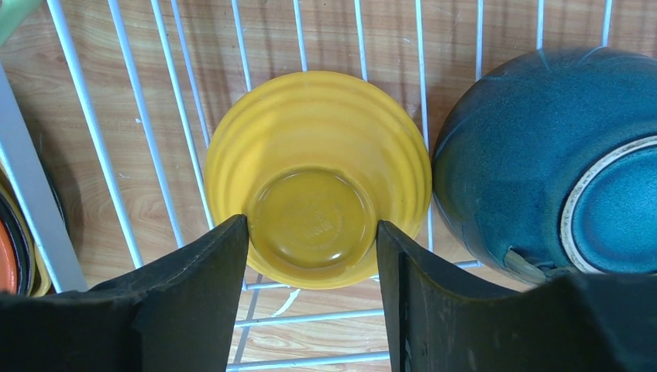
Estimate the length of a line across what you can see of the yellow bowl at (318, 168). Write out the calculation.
True size ~ 9.3 cm
Edge pixels: (249, 232), (403, 110)
Size in pixels = sqrt((403 - 249)**2 + (232 - 110)**2) = 196 px
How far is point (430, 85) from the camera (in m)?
0.20
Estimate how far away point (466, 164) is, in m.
0.16
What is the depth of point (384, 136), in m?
0.15
